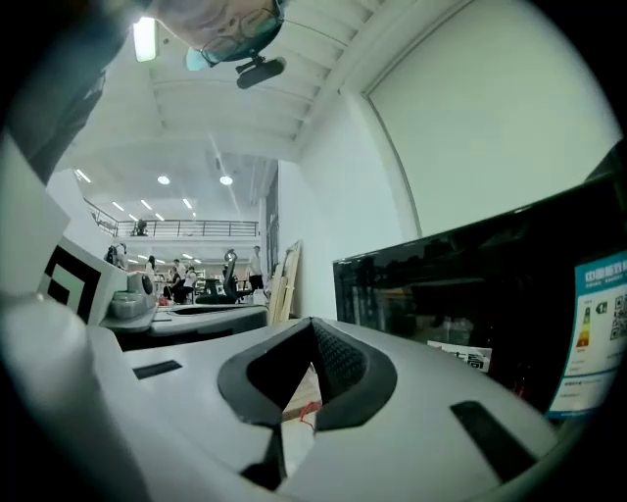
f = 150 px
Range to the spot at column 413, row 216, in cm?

Its depth is about 73.9 centimetres.

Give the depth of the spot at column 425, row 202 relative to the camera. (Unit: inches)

Looks like 27.1 inches.

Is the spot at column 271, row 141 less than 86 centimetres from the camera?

no

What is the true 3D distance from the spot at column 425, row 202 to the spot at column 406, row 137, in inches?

Somewhere around 18.8 inches.

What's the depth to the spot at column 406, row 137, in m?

Its depth is about 0.745 metres.

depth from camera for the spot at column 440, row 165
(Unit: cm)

58.7 centimetres.

